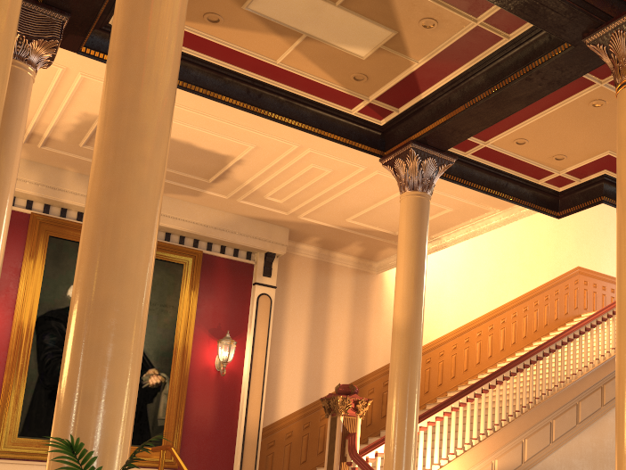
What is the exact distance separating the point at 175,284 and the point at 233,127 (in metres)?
3.45

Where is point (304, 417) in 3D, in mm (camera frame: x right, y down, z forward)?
(-112, 3145, 13225)

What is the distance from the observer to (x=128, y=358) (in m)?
3.70

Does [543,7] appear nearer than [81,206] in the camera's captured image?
Yes

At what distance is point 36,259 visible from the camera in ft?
38.0

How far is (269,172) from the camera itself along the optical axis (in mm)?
11186

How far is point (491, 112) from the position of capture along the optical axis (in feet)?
26.6

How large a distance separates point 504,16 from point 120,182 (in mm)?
4473

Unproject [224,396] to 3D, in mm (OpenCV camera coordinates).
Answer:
(-1374, 2573, 12404)

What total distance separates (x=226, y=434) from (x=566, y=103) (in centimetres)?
726

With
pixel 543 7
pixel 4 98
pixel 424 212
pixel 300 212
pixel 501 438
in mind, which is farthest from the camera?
pixel 300 212

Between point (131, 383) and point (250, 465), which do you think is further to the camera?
point (250, 465)

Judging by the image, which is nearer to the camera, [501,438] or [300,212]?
[501,438]

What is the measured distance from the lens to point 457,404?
10113mm

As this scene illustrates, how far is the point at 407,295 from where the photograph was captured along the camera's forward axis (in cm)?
856

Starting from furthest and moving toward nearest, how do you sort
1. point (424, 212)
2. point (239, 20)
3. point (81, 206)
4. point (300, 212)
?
point (300, 212), point (81, 206), point (424, 212), point (239, 20)

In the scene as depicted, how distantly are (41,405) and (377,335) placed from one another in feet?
19.5

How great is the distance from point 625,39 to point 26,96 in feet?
16.5

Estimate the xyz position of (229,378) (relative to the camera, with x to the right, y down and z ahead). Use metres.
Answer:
(-1.31, 2.31, 12.52)

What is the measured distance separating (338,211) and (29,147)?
4.39m

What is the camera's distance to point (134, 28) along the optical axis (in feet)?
13.7

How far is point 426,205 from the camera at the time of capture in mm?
8940

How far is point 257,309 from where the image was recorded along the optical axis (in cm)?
1293
